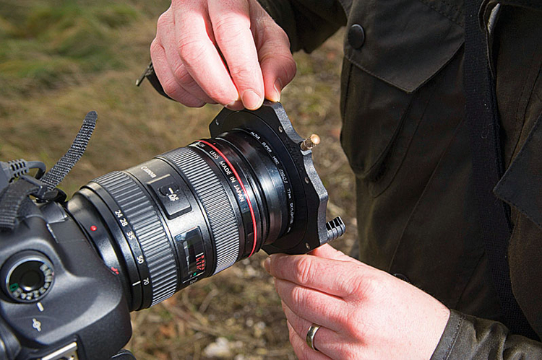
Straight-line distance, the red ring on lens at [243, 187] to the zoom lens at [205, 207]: 3.0cm.
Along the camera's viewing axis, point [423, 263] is 53.0cm out.
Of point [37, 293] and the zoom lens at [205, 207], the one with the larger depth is the zoom lens at [205, 207].
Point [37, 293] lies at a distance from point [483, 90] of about 27.5cm.
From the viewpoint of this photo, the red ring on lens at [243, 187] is 50.9cm away.
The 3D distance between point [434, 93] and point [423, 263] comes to 11.4cm.
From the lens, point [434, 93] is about 50.5cm away.
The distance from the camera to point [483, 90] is 46.4cm.
